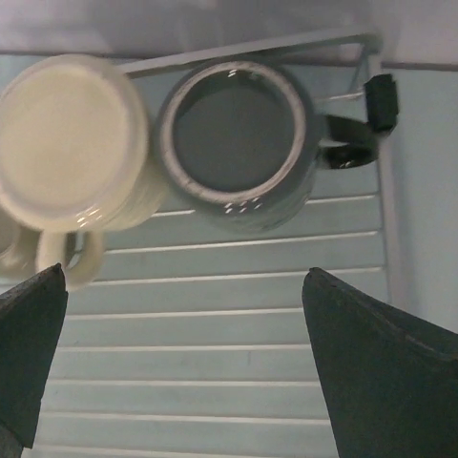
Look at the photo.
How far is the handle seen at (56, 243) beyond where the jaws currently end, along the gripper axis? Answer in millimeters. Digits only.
61
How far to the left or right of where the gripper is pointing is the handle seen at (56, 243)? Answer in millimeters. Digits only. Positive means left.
73
